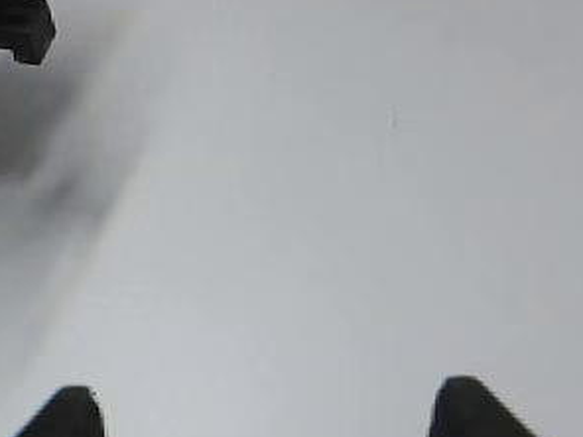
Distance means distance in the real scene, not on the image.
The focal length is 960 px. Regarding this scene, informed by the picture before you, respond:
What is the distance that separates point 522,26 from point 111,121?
20.4cm

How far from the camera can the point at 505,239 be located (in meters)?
0.40

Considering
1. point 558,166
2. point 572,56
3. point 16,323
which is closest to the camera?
point 16,323

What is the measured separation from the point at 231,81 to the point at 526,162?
0.466ft

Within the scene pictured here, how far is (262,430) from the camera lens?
35.6cm

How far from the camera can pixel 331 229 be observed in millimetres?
409

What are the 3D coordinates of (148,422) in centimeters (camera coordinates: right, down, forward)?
(-5.4, 7.6, 35.9)

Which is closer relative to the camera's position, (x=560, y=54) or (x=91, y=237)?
(x=91, y=237)

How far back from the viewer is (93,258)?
40.3 cm

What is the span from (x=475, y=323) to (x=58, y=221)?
0.18 metres

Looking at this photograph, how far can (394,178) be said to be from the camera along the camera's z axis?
0.42 metres

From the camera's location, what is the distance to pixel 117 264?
40.1cm

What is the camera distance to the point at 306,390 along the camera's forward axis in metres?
0.36

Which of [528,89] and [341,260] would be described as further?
[528,89]

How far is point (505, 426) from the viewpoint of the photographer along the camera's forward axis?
104 millimetres

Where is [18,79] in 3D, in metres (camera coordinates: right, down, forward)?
(-0.130, -0.066, 0.465)

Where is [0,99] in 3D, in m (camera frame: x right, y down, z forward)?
(-0.137, -0.056, 0.457)

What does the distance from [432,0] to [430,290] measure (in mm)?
172

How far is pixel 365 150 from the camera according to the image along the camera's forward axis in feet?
1.43

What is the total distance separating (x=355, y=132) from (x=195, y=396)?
0.481ft

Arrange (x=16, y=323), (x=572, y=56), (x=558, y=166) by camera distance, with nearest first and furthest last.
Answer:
(x=16, y=323) → (x=558, y=166) → (x=572, y=56)

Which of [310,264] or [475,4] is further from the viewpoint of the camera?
[475,4]

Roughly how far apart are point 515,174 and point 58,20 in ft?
0.78
